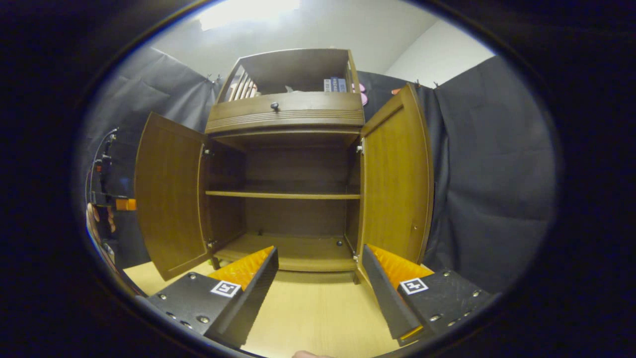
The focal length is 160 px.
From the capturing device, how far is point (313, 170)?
0.842 m

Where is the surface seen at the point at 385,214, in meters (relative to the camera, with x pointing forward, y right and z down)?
(0.323, 0.147, 0.080)

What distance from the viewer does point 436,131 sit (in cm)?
86.3

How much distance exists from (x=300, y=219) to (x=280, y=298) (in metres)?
0.526

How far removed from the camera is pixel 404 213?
0.242 meters

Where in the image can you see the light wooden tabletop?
[308,317]

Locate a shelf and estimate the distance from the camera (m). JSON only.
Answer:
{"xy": [283, 195], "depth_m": 0.501}

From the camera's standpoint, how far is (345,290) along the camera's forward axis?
17.79 inches

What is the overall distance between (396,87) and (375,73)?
7.92 inches

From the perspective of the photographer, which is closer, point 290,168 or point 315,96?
point 315,96

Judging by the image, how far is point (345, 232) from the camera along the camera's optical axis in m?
0.839

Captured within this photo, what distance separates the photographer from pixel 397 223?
261 mm

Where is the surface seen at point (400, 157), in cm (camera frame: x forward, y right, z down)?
(25.8, 14.8, -5.0)

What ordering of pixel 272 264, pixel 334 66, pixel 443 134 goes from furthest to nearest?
pixel 443 134 > pixel 334 66 > pixel 272 264

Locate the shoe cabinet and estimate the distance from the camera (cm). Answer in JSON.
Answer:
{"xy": [285, 114], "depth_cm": 47.6}

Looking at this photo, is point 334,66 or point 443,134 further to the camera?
point 443,134

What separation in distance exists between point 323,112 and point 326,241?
27.92 inches

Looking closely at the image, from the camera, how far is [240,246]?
63.8 cm

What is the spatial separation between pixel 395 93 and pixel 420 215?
1.150m

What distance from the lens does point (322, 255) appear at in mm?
640
